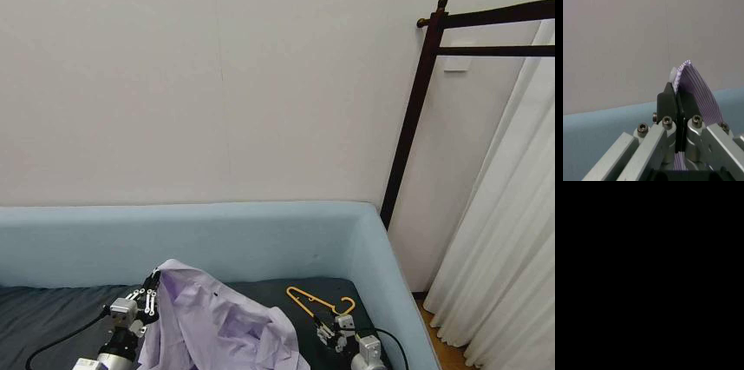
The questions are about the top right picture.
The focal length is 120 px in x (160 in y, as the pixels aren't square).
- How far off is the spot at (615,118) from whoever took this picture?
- ~0.606 meters.
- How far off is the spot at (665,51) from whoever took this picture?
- ~0.642 meters.
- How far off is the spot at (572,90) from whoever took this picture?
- ~0.609 meters.
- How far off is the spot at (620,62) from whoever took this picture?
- ~0.621 meters.
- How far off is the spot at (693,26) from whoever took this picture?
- ~0.649 meters.
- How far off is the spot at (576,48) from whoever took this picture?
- ~0.601 meters.
